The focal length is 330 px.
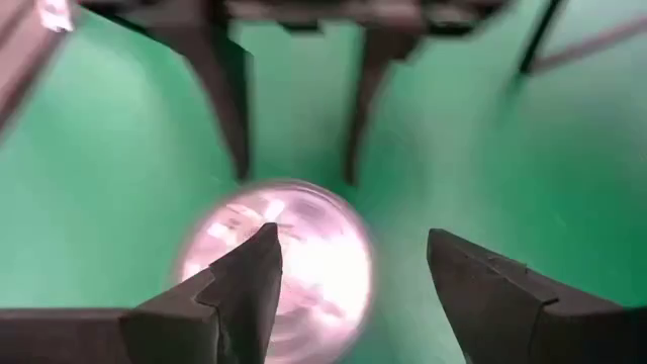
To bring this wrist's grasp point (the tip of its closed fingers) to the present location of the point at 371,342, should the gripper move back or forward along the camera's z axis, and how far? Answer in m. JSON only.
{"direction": "forward", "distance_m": 0.037}

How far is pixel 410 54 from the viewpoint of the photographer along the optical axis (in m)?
0.150

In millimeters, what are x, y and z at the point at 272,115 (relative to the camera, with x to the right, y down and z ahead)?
(-38, -47, 228)

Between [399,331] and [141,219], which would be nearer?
[399,331]

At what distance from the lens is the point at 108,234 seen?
186 mm

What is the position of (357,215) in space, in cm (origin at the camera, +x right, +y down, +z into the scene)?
(1.7, 1.8, 18.1)

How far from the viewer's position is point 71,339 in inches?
1.37

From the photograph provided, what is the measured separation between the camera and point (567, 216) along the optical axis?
0.171m

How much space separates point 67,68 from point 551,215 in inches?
14.90

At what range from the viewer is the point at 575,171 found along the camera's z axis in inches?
7.28

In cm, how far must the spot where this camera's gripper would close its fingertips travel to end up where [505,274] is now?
4.9

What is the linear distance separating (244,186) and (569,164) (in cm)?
19.2

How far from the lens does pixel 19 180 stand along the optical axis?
8.45 inches

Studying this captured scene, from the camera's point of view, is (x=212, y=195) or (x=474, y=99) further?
(x=474, y=99)

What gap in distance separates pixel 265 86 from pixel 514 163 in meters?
0.177

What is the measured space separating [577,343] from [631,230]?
0.539ft

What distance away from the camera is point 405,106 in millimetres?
223

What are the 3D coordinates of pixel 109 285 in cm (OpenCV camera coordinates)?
(-11.4, 5.4, 17.0)

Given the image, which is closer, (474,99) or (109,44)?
(474,99)

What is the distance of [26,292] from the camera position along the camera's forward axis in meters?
0.171

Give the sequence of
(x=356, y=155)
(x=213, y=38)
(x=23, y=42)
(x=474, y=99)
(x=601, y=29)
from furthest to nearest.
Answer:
(x=23, y=42) > (x=601, y=29) > (x=474, y=99) > (x=356, y=155) > (x=213, y=38)

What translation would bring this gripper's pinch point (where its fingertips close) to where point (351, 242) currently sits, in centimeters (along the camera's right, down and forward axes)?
(0.1, 1.0, 5.0)

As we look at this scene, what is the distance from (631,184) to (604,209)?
25 mm

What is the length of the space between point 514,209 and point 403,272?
0.233ft

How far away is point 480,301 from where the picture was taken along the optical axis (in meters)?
0.074

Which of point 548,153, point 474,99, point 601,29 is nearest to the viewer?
point 548,153

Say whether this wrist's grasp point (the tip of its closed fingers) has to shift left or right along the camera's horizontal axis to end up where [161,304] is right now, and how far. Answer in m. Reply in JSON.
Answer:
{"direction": "left", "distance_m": 0.040}
